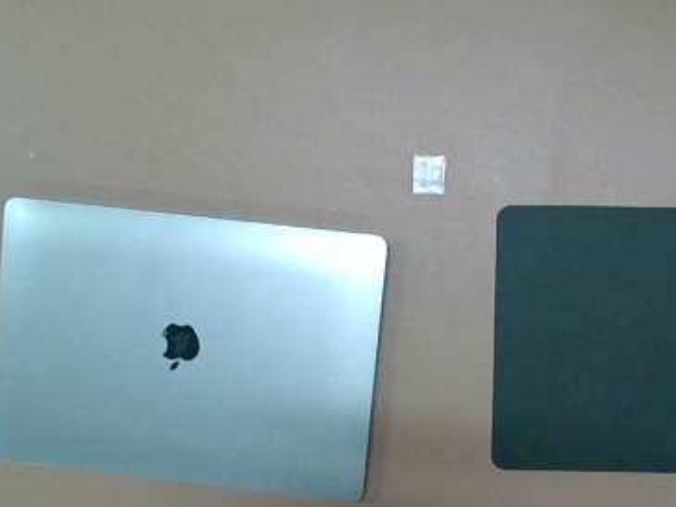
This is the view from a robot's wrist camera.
Find the distance between the spot at pixel x=395, y=469 and the camera. 55.7cm.
How far is the spot at pixel x=213, y=406 from me, looking through this camera? 57.3cm.
Compute the depth of the spot at pixel x=610, y=280 in camera coordinates. 53.4cm.
The spot at pixel x=23, y=352 — depth? 59.9cm.
